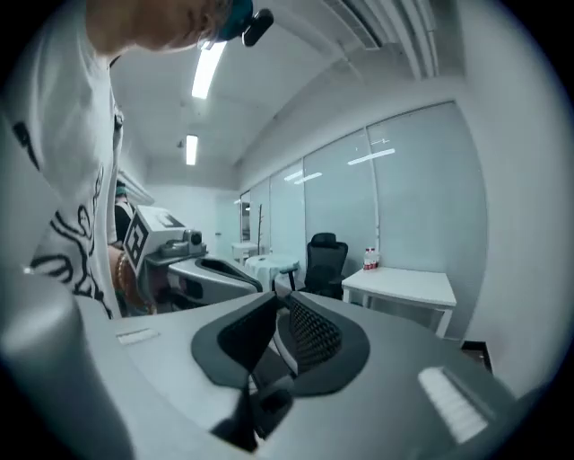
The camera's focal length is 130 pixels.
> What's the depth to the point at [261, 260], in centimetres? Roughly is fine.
191 cm.
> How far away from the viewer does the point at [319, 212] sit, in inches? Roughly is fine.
71 in.
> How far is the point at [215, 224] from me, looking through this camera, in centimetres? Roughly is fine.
381 cm.
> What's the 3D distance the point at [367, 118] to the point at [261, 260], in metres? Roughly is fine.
2.24 m.
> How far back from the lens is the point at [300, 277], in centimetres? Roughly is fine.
199 cm.
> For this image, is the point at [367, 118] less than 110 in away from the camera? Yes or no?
Yes.
